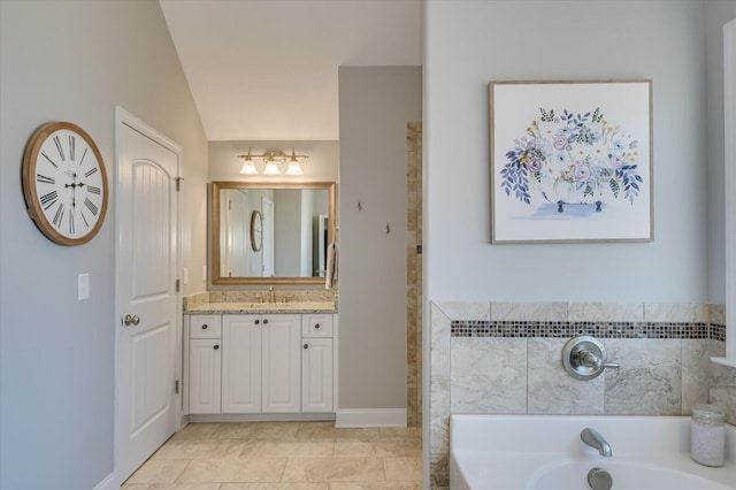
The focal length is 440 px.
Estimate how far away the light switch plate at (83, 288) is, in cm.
218.9
